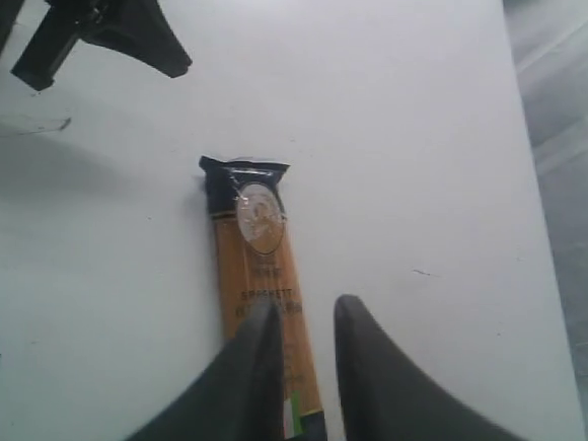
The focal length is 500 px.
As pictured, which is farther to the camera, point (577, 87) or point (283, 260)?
point (577, 87)

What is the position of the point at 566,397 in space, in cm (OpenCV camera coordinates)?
(36.2, 23.5, 67.6)

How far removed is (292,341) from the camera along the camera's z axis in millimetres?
473

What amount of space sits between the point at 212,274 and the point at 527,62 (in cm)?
98.8

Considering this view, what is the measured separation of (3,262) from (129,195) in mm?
118

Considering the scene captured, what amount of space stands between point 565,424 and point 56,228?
25.52 inches

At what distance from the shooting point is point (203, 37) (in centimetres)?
59.5

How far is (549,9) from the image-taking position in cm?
112.7

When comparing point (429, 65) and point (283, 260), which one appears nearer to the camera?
point (283, 260)

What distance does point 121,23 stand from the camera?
1.149 ft

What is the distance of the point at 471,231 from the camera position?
2.345 ft

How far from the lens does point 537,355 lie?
0.68m

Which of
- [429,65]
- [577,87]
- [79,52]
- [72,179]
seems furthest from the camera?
[577,87]

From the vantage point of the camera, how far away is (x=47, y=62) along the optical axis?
320 millimetres

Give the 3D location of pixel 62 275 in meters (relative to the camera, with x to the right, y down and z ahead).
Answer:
(-0.191, 0.045, 0.420)

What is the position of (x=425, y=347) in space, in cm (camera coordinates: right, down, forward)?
(15.2, 14.6, 58.5)

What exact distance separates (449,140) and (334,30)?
0.24 meters

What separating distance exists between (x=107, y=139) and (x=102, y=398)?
9.27 inches

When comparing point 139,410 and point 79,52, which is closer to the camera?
point 139,410

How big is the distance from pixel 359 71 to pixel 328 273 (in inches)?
12.80

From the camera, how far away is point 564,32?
3.502ft

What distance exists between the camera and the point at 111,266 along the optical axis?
441 mm

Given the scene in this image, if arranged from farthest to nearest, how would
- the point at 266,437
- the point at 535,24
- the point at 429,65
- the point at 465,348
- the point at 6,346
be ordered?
the point at 535,24, the point at 429,65, the point at 465,348, the point at 6,346, the point at 266,437
